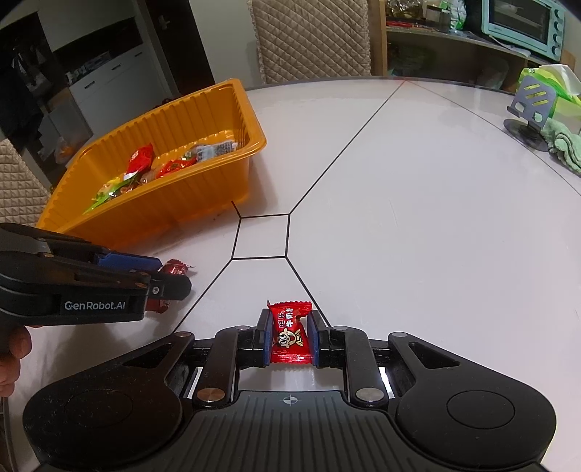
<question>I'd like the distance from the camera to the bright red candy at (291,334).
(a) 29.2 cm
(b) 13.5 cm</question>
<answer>b</answer>
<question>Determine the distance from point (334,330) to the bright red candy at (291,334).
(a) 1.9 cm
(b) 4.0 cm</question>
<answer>b</answer>
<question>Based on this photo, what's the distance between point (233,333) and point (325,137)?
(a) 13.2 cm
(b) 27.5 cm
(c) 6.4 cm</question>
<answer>b</answer>
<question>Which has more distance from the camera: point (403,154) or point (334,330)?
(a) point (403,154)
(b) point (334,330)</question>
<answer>a</answer>
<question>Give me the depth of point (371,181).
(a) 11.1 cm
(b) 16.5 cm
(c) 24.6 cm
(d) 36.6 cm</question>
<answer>c</answer>
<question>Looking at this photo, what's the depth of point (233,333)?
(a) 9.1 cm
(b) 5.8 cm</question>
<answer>a</answer>
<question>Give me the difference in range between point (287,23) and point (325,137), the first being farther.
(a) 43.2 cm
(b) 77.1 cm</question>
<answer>a</answer>
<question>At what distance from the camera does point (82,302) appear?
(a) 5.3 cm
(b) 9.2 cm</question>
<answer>b</answer>
